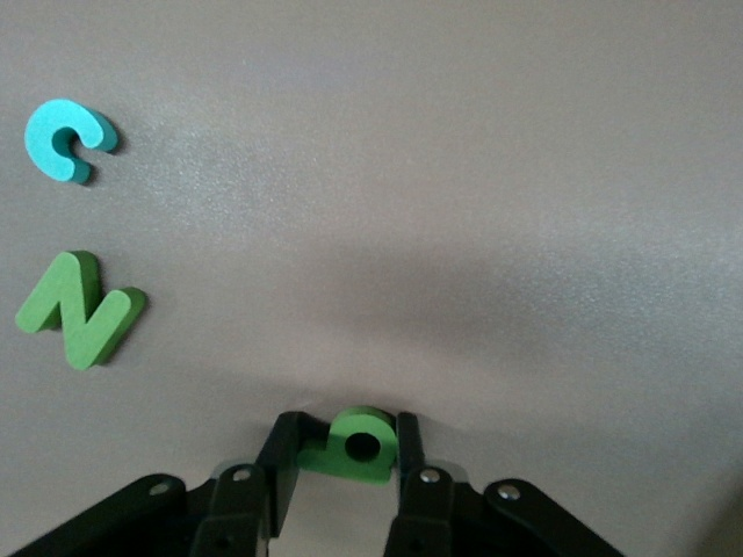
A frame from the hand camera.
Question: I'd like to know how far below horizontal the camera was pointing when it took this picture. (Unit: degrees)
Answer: 84°.

